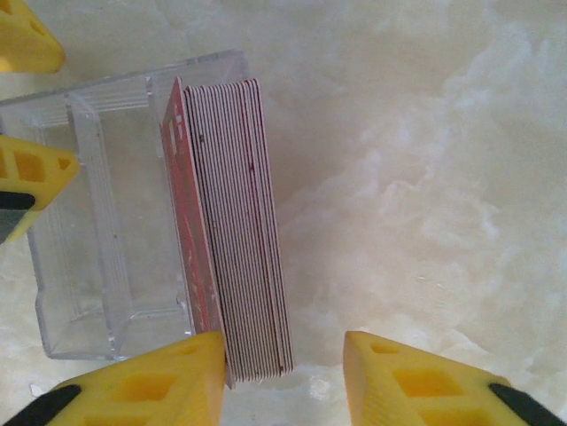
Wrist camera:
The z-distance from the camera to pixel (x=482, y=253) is 17.2 cm.
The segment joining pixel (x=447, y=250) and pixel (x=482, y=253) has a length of 1.7 cm.
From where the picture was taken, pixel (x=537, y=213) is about 16.9 cm away.
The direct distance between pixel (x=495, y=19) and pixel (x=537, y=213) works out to 9.3 cm.
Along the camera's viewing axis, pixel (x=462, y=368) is 7.0 cm out.
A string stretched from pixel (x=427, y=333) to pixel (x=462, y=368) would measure 12.0 cm.
